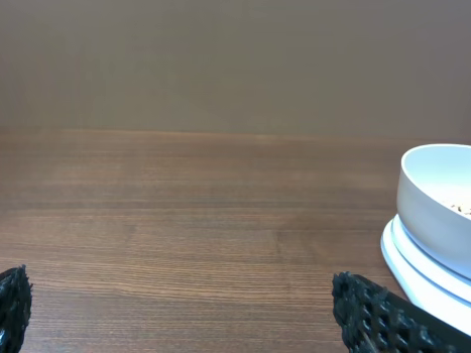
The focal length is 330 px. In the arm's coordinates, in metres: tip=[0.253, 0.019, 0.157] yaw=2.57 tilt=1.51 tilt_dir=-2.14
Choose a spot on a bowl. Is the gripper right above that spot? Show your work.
Bowl: at (458, 221)
Spot straight below the gripper: below the picture
Error right in the picture ≈ 0.200 m
Error up in the picture ≈ 0.125 m
Picture right, in the arm's axes = (cos(yaw), sin(yaw)) = (cos(2.57), sin(2.57)) = (-0.841, 0.541)
Picture up, in the arm's axes = (-sin(yaw), cos(yaw)) = (-0.541, -0.841)
Move = error right × picture right + error up × picture up = 0.200 × (-0.841, 0.541) + 0.125 × (-0.541, -0.841) = (-0.236, 0.003) m
Goal = tip + move = (0.253, 0.019) + (-0.236, 0.003) = (0.017, 0.022) m
Distance to move = √((-0.236)² + 0.003²) = 0.236 m
Lined up (within 0.02 m)? 0.236 ≥ 0.02, so no
